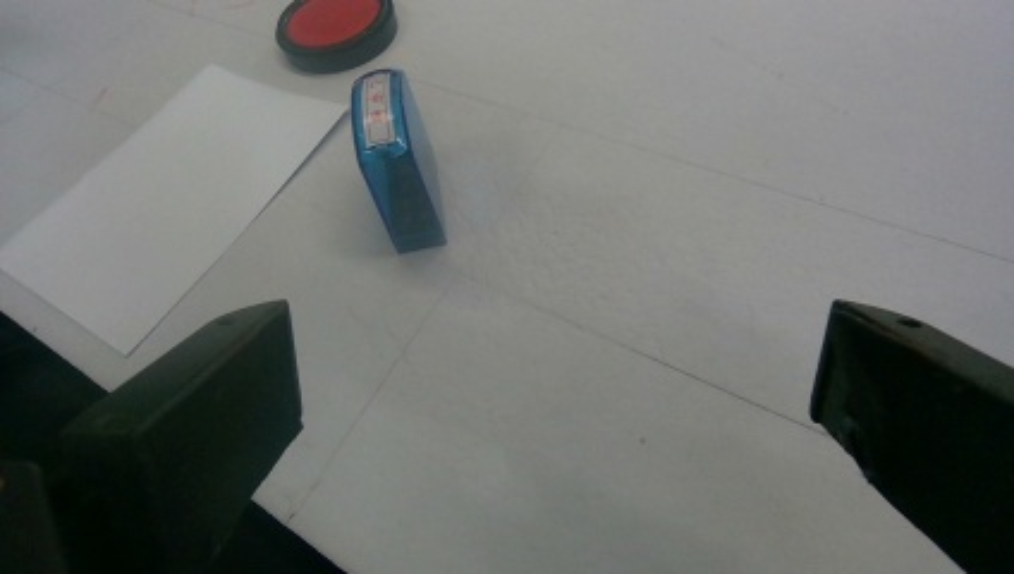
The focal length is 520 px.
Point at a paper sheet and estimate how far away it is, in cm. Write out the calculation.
Position in the image: (120, 245)
Opposite edges: (59, 307), (265, 87)
Span in pixels = sqrt((265 - 59)^2 + (307 - 87)^2) = 301 px
True span: about 14.9 cm
Depth = focal length * true span / span in pixels = 520 * 14.9 / 301 = 25.7 cm
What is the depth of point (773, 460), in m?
0.16
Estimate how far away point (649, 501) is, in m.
0.16
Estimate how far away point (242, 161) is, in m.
0.26
